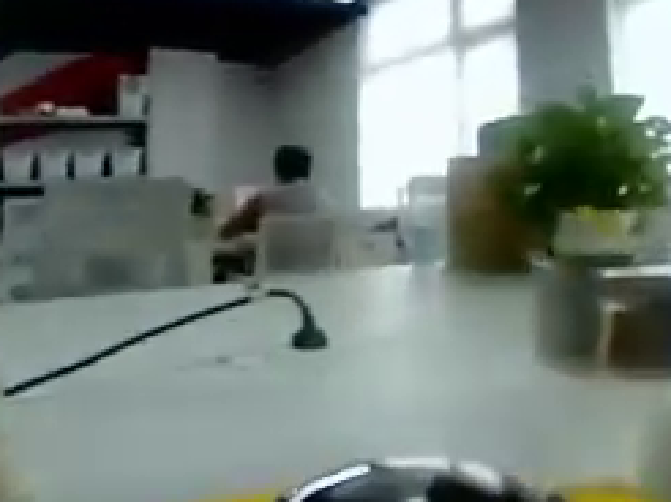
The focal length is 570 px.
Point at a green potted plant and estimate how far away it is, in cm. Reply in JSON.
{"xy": [590, 165], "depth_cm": 100.4}
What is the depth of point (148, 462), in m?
0.283
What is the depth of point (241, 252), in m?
3.039
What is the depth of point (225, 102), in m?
5.210
